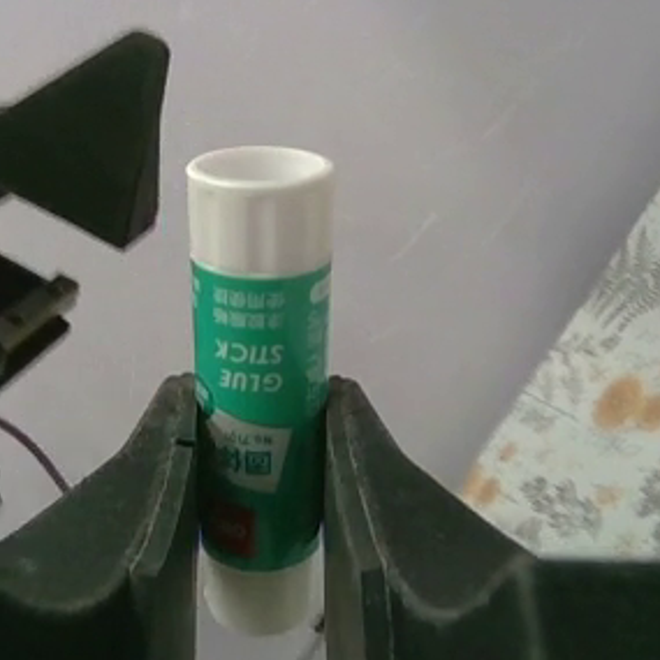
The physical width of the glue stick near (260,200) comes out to 1.8 centimetres.
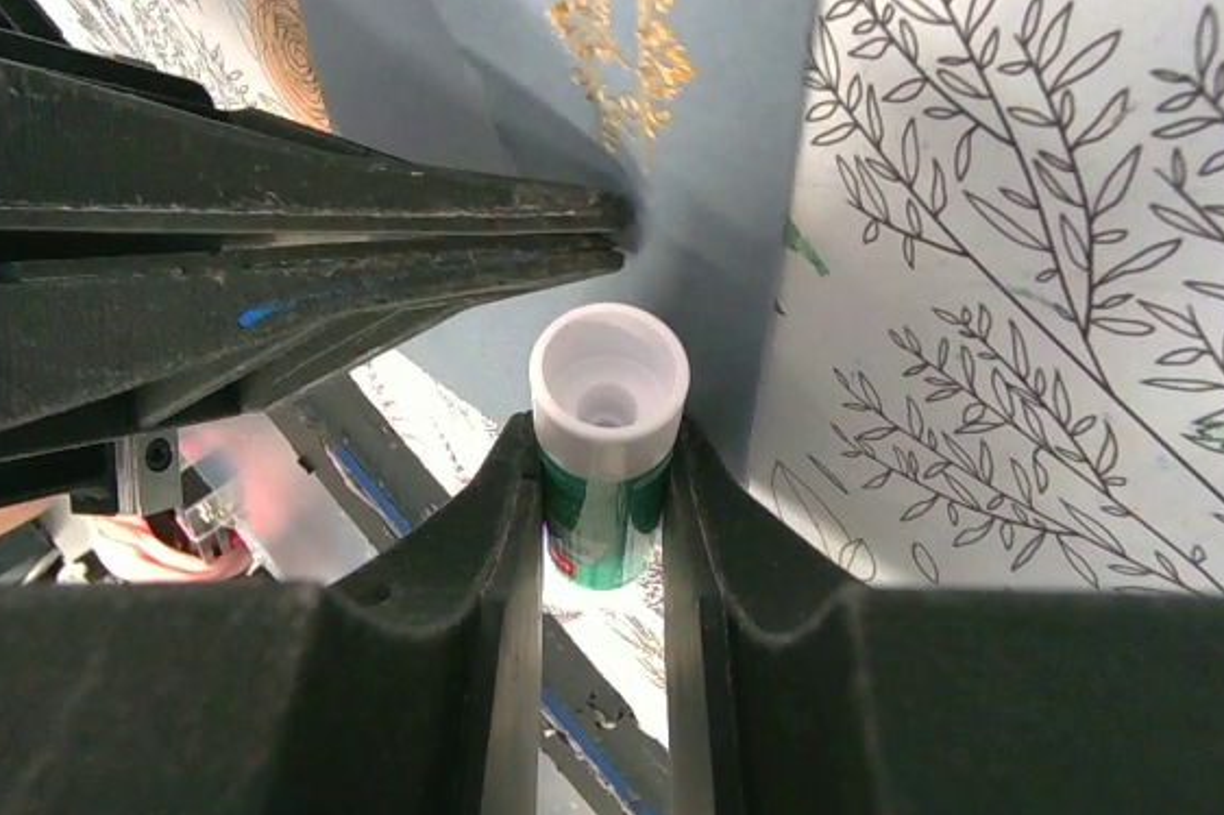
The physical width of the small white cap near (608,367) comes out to 1.9 centimetres.
